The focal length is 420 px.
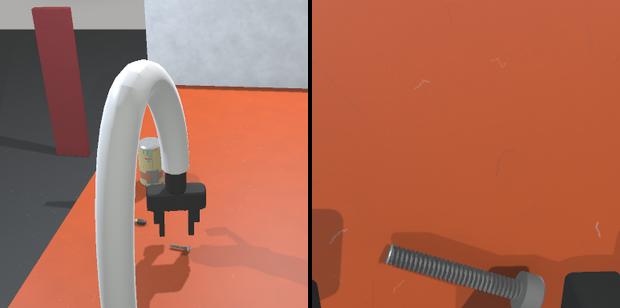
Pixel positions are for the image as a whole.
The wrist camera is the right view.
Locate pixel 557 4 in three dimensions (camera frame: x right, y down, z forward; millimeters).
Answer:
(20, -34, 97)

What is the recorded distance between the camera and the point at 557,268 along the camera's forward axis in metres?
0.12

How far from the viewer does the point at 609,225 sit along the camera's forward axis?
0.393ft

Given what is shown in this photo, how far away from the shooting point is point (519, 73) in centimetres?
10.2

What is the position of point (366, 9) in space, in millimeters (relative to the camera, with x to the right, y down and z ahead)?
(-22, -32, 95)

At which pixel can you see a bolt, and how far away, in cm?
(517, 290), 11.7 cm

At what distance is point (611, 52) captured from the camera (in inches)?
3.99

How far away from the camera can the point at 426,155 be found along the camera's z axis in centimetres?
10.9

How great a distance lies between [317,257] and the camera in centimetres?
11.9

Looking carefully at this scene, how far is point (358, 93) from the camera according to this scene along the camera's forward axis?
102 millimetres

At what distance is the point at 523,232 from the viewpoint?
0.12 metres

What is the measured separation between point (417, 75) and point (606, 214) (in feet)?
0.21
